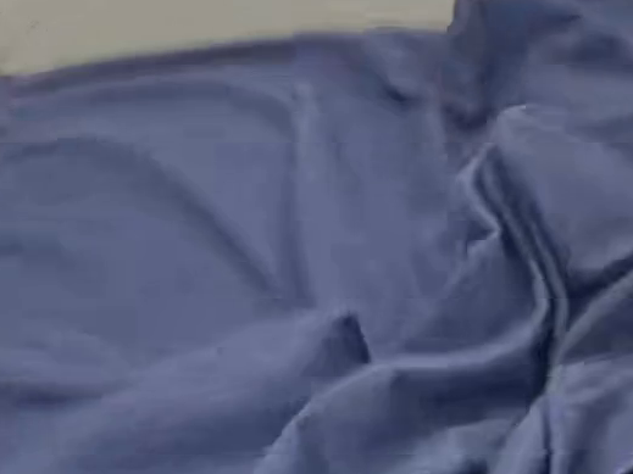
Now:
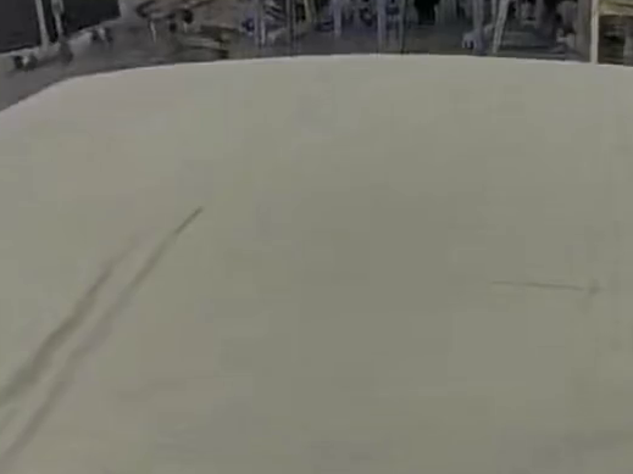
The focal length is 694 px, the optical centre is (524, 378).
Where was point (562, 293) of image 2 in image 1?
out of view
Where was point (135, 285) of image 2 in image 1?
out of view
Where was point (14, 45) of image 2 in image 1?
out of view
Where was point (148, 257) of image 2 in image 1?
[10, 46]
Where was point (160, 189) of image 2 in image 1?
out of view
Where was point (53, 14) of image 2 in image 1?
out of view
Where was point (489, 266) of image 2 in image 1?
out of view
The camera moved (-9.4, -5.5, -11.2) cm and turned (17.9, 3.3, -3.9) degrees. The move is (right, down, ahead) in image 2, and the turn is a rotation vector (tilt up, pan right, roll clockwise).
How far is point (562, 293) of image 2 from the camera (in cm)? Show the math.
Same point in image 1: out of view, so can't triangulate
Depth by eye ≈ 56.3 cm
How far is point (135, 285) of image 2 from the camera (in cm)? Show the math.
Same point in image 1: out of view, so can't triangulate
Depth by eye ≈ 57.1 cm
